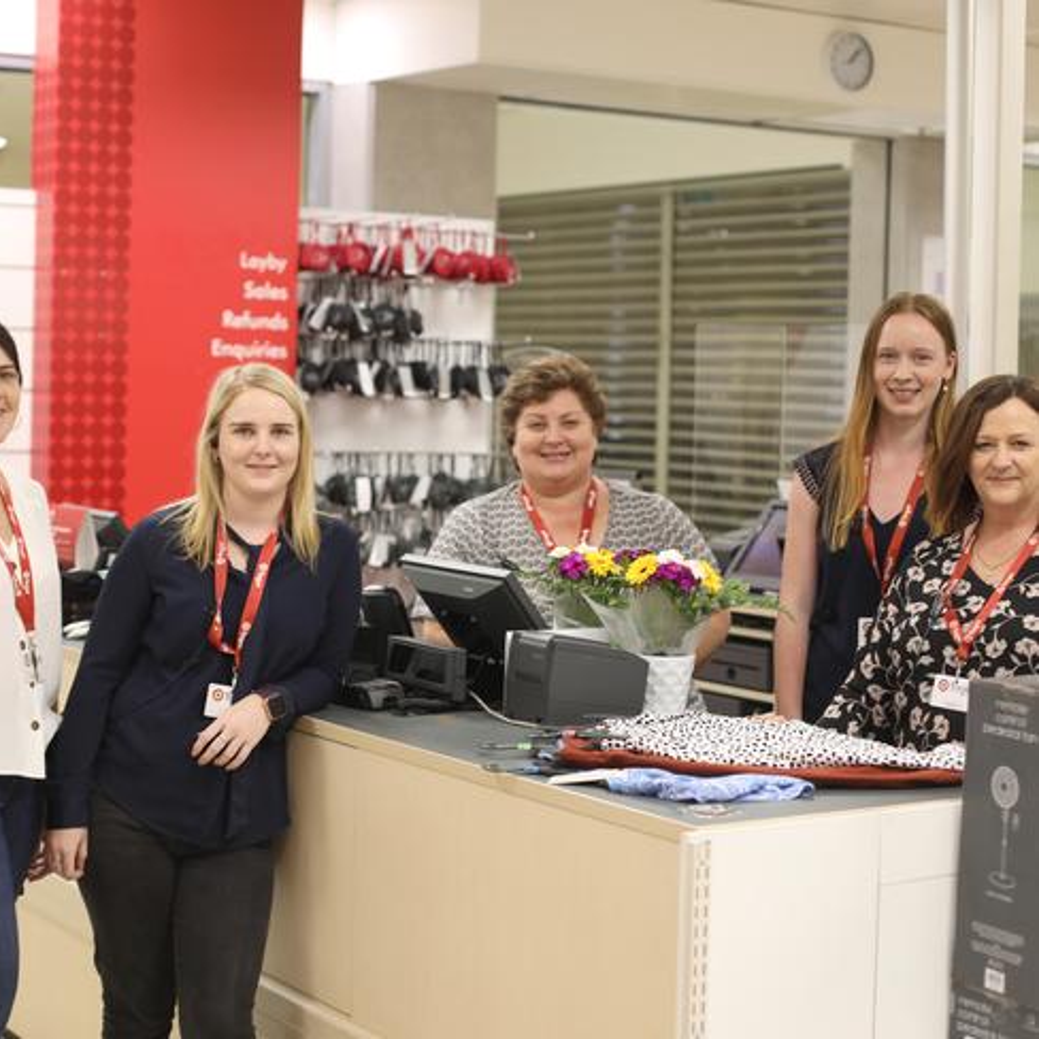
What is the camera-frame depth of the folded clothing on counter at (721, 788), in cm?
308.4
